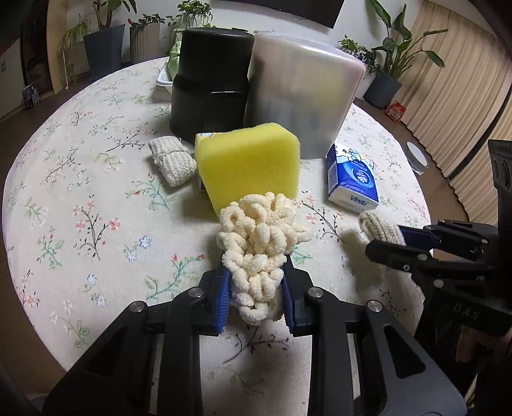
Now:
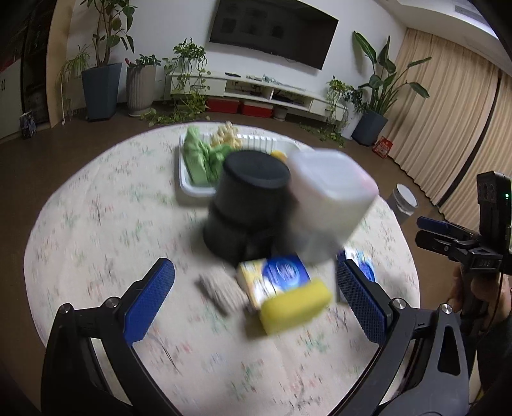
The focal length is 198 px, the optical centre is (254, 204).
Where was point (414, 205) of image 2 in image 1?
[425, 165]
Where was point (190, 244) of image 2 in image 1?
[154, 127]
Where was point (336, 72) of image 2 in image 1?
[348, 32]
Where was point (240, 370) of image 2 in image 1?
[170, 264]
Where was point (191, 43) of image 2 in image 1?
[196, 1]
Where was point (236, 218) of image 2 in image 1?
[193, 77]
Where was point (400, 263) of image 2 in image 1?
[408, 189]
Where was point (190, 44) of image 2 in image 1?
[195, 2]
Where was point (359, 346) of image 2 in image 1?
[356, 268]
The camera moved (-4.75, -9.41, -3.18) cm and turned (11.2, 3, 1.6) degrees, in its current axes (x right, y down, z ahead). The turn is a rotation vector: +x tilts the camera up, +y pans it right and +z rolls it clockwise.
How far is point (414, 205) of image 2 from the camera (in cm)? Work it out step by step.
In image 1: (425, 165)
Lens distortion: too large to triangulate
Depth ~ 91.0 cm
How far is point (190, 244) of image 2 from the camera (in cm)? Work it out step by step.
In image 1: (154, 127)
Lens distortion: too large to triangulate
Depth ~ 23.1 cm
